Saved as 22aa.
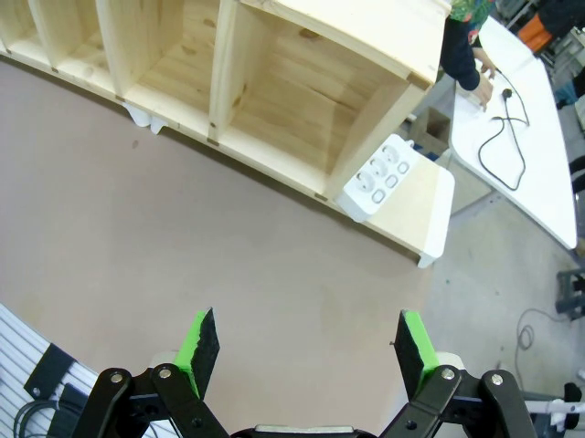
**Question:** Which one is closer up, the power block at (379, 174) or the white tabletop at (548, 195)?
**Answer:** the power block

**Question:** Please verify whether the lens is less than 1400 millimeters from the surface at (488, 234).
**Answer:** no

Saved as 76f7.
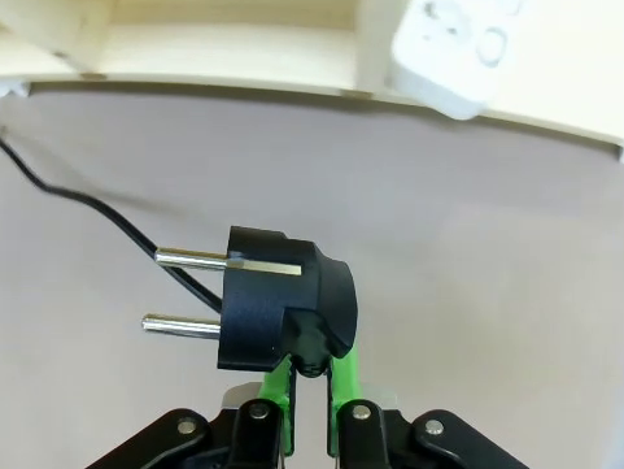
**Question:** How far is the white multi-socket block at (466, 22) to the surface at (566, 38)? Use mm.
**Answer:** ~99 millimeters

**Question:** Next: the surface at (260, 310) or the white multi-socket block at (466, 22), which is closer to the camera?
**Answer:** the surface at (260, 310)

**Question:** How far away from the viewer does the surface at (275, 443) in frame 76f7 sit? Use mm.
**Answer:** ~93 millimeters

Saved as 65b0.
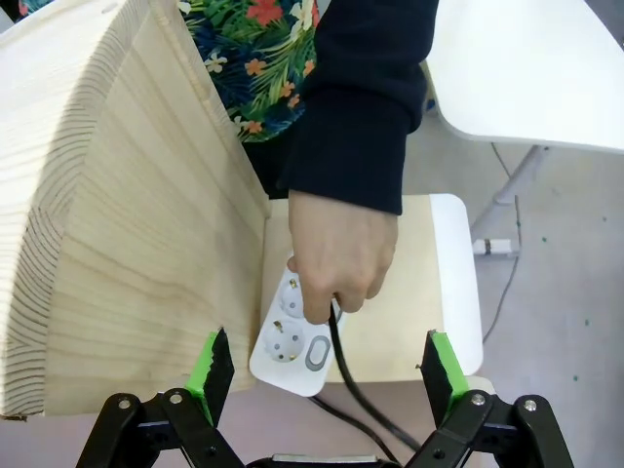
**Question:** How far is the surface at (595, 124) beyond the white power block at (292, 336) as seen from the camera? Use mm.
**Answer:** ~164 millimeters

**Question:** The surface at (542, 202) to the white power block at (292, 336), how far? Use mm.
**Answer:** ~1485 millimeters

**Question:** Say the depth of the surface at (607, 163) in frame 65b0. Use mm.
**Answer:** ~1361 millimeters

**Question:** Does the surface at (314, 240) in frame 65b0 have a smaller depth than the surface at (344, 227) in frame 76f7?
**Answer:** yes

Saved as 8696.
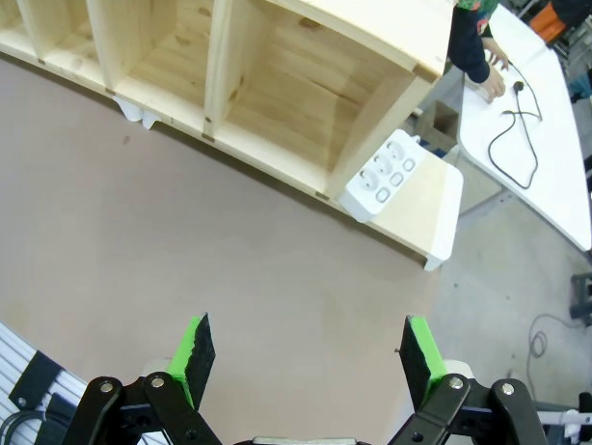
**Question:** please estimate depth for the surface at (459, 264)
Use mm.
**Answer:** ~1697 millimeters

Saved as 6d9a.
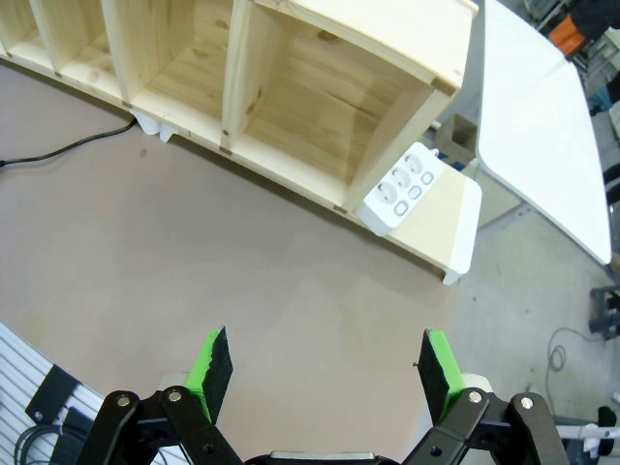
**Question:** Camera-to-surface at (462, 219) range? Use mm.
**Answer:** ~577 millimeters

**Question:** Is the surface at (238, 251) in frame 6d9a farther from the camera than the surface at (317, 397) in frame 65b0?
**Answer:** yes

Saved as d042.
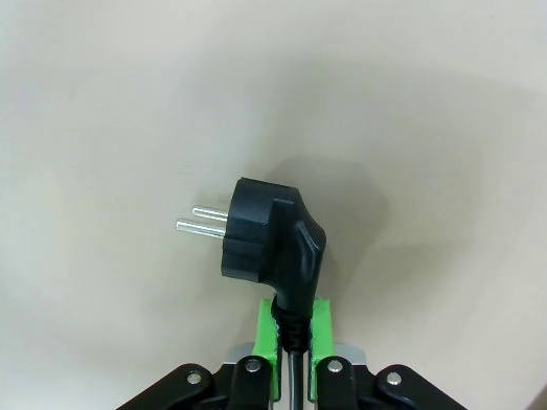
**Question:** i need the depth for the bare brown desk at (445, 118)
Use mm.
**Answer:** ~144 millimeters

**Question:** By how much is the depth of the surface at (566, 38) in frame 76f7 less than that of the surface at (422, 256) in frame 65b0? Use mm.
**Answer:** 67 millimeters

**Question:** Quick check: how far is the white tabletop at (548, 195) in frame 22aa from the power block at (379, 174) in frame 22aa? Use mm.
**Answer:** ~745 millimeters

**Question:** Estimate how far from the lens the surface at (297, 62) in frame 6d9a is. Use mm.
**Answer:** ~517 millimeters

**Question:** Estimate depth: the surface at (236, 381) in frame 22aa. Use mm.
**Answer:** ~443 millimeters

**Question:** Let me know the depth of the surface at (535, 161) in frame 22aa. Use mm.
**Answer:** ~861 millimeters

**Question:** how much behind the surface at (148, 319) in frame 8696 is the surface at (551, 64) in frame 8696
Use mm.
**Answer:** ~747 millimeters

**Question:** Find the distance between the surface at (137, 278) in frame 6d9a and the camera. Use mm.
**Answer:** ~459 millimeters

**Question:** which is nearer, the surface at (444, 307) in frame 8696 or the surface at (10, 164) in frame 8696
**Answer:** the surface at (10, 164) in frame 8696

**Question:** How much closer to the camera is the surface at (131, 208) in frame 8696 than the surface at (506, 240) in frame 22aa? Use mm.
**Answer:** 1397 millimeters

